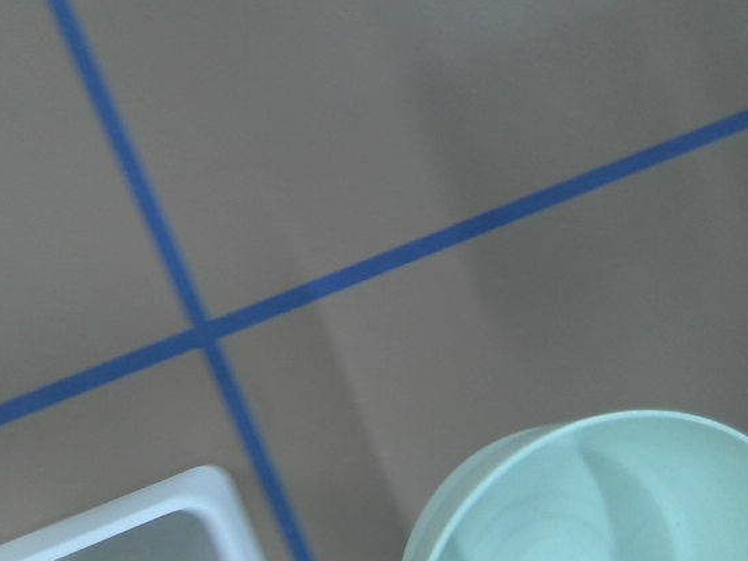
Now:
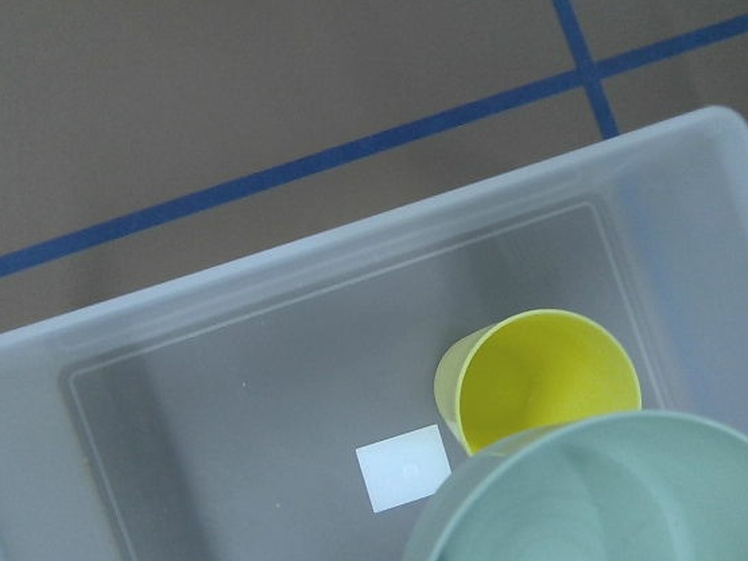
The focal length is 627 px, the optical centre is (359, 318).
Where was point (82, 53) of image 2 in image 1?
out of view
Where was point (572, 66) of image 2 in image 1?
[183, 327]
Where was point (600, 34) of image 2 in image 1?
[215, 289]
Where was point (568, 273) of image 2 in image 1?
[183, 556]
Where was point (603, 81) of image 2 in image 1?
[222, 341]
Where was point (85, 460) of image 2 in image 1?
out of view
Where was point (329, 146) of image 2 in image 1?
out of view
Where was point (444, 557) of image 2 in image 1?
out of view
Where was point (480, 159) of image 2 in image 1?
[78, 440]
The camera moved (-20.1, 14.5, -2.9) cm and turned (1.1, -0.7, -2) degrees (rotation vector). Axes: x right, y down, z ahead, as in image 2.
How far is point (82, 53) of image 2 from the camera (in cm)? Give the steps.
Match in image 1: out of view, so can't triangulate
Depth: about 31.3 cm
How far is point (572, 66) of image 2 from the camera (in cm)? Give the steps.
Match in image 1: (183, 327)
Lens distortion: small
Corrected for the turn = (183, 327) rotated by (-1.1, 0.7, 2) degrees = (191, 333)
Parallax in x = 191 - 572 = -381 px
Pixels from centre = 191 - 359 = -168 px
Depth = (focal length * move right - pixels from centre * move ahead) / parallax = (627 * (-20.1) - (-168) * (-2.9)) / (-381) = (-12602.7 - 487.2) / (-381) = -13089.9 / (-381) = 34.4 cm
